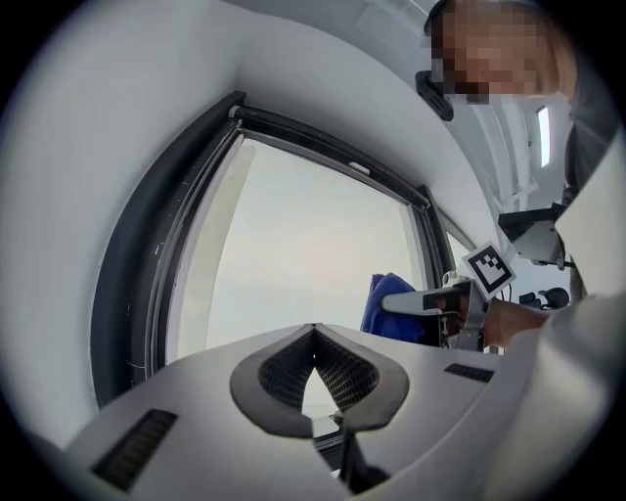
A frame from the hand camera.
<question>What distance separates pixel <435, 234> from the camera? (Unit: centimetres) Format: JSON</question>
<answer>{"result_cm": 54.1}</answer>
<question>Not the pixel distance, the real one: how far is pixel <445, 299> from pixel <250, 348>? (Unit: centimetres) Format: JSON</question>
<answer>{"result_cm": 22.0}</answer>
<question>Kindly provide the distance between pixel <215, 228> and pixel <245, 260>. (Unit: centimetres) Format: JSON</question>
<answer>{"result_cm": 9.8}</answer>
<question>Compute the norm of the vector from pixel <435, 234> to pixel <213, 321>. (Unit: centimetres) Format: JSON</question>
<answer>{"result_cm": 81.3}</answer>
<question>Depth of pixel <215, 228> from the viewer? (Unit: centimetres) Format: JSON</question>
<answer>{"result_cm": 28.6}</answer>
